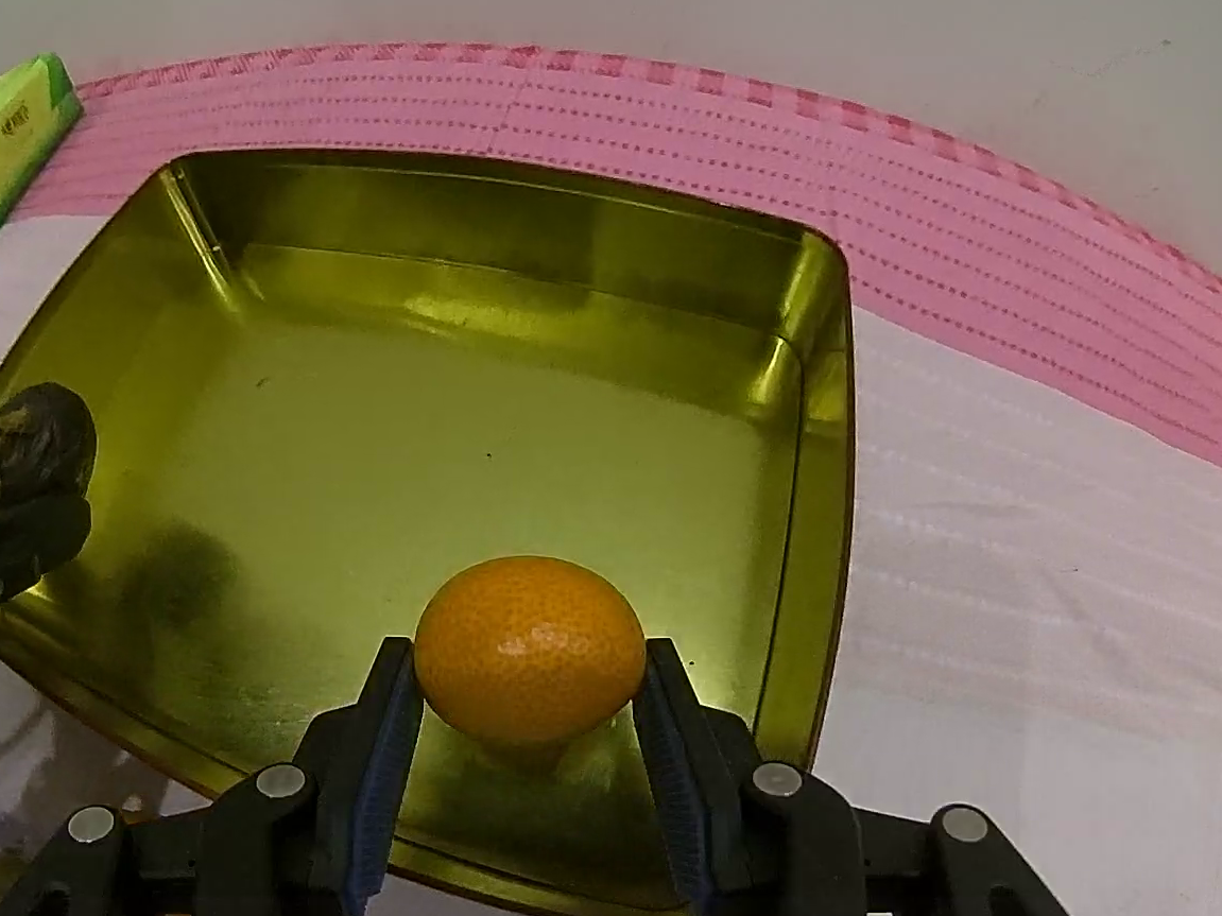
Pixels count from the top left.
How wide does the orange fruit at (527, 651) measure? Use inches. Tell me briefly. Answer: Around 1.5 inches across.
